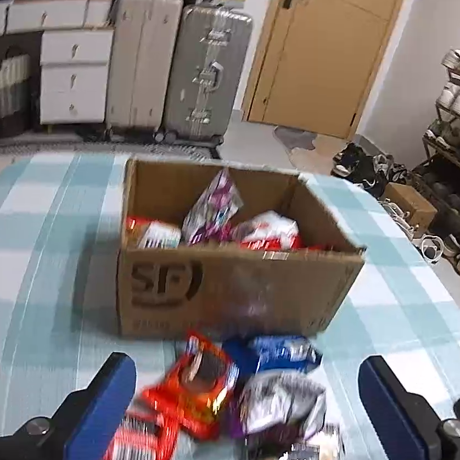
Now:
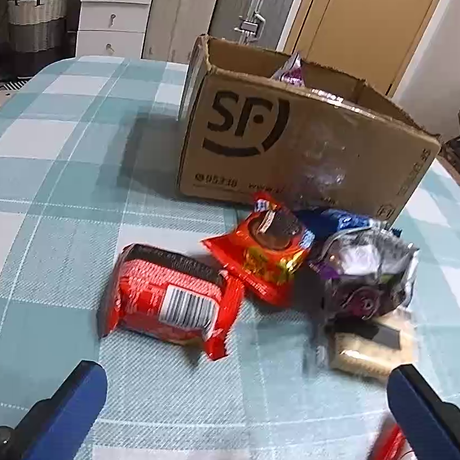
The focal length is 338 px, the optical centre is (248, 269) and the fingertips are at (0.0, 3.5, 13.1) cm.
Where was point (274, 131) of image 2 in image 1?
[192, 285]
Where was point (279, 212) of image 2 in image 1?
[206, 353]
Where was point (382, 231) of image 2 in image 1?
[293, 373]
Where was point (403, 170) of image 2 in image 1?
[328, 288]
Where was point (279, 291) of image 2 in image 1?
[208, 427]
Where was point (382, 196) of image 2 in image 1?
[309, 312]
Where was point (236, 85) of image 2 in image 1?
[149, 256]
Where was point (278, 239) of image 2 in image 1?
[205, 382]
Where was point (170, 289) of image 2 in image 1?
[116, 444]
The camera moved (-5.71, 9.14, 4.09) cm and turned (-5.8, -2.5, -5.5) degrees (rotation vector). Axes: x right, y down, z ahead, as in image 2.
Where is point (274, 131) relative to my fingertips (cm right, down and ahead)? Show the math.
Match in image 1: (192, 285)
Lens distortion: too large to triangulate
Estimated depth ≈ 25.9 cm
Right of the camera ≈ 2.1 cm
Down from the camera ≈ -11.2 cm
From the fingertips = (right, down, depth) - fingertips = (2.1, -11.2, 25.9) - (0.0, 3.5, 13.1) = (2.1, -14.7, 12.8) cm
Between the fingers? no
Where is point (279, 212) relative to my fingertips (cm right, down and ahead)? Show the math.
Match in image 1: (206, 353)
Lens distortion: small
Corrected for the turn = (206, 353) rotated by (5.8, 2.5, 5.5) degrees = (216, 314)
Shift in y = 314 - 212 = 102 px
Pixels from centre = 314 - 269 = 45 px
Depth = (focal length · move down - pixels from centre · move ahead) / shift = (338 · 9.14 - 45 · 4.09) / 102 = (3089.32 - 184.05) / 102 = 2905.27 / 102 = 28.5 cm
Right of the camera = (x - centre x) · depth / focal length = (279 - 248) · 28.5 / 338 = 2.6 cm
Down from the camera = (y - centre y) · depth / focal length = (212 - 269) · 28.5 / 338 = -4.8 cm
From the fingertips = (right, down, depth) - fingertips = (2.6, -4.8, 28.5) - (0.0, 3.5, 13.1) = (2.6, -8.3, 15.4) cm
Between the fingers? no
